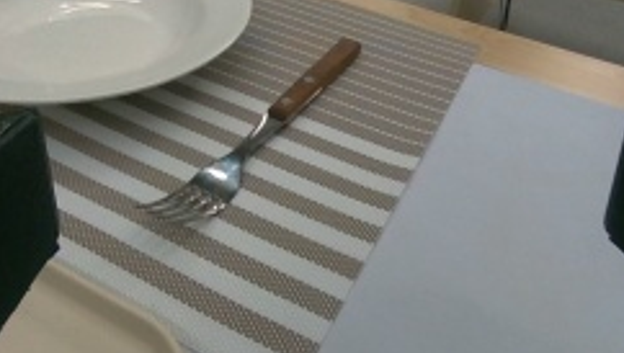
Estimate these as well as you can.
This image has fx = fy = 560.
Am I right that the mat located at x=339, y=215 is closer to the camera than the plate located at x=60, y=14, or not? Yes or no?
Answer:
yes
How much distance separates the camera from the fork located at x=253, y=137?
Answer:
It's roughly 30.1 cm from the lens.
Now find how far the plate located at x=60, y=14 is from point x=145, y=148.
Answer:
My estimate is 15.1 cm.
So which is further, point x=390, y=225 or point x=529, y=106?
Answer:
Point x=529, y=106, by depth.
